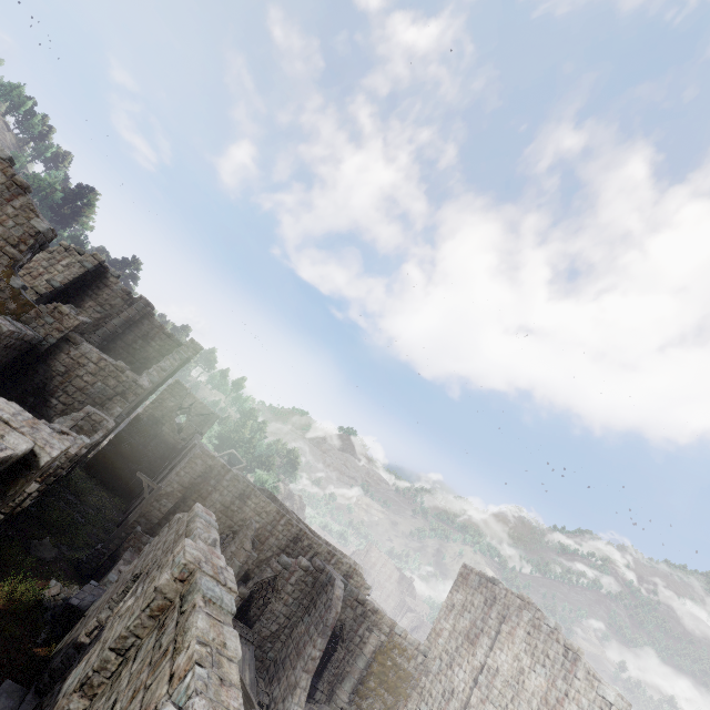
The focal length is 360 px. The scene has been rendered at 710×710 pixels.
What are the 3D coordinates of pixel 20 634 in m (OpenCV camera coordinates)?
(-10.92, 9.11, 11.59)

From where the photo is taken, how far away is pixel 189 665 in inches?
166

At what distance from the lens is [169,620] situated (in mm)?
5852

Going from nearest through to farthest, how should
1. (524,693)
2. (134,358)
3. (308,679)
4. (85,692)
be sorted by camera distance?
(85,692)
(308,679)
(524,693)
(134,358)

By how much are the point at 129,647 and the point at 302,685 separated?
15296 mm

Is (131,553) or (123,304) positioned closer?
(131,553)

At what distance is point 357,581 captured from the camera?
2628 cm

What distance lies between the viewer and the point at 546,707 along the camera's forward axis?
17.6m

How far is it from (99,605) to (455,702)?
20.8 m

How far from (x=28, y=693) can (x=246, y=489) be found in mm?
14603

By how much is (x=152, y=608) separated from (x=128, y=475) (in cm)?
3216

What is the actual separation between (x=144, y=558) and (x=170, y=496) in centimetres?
1124

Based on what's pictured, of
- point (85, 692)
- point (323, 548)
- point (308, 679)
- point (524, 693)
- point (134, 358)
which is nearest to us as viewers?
point (85, 692)

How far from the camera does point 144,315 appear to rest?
93.2ft

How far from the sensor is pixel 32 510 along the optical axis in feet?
60.5

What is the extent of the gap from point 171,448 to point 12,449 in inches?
1306

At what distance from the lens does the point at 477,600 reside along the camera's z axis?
79.3 ft

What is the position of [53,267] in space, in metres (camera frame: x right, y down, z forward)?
(-22.06, -6.38, 26.00)

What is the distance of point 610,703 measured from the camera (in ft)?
52.6

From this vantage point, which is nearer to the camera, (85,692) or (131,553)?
(85,692)

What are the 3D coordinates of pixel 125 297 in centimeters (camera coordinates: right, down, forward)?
(-1802, -449, 2792)

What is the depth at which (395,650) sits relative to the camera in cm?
2267

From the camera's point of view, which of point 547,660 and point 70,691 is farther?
point 547,660
